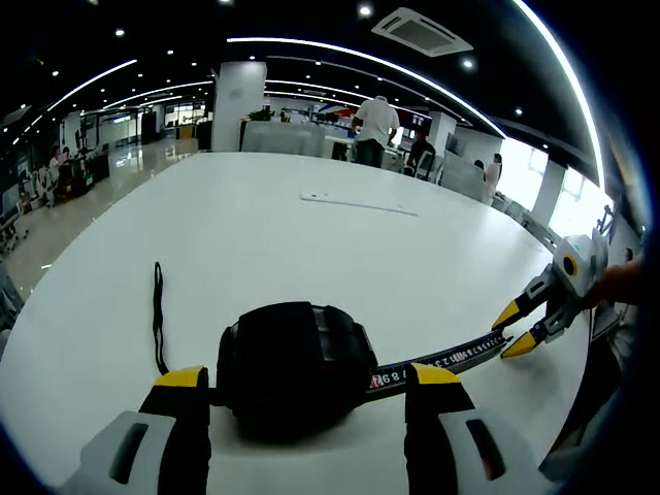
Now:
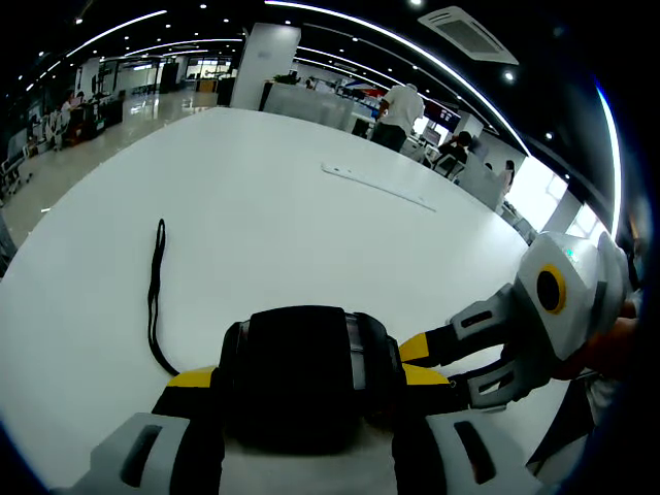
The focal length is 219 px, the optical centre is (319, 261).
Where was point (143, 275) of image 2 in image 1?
[148, 312]
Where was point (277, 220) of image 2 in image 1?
[264, 249]
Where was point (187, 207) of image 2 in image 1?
[181, 249]
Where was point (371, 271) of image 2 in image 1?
[358, 281]
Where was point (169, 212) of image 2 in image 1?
[166, 255]
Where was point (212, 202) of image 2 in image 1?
[204, 242]
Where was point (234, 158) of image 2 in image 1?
[219, 199]
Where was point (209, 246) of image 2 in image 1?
[205, 281]
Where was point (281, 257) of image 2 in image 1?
[270, 281]
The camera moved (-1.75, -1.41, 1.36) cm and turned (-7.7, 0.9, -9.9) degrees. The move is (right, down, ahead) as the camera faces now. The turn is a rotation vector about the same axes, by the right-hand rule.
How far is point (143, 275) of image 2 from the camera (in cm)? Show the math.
Same point in image 1: (148, 312)
Lens distortion: too large to triangulate
Depth by eye ≈ 14.5 cm
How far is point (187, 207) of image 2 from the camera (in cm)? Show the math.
Same point in image 1: (181, 249)
Lens distortion: too large to triangulate
Depth by eye ≈ 21.4 cm
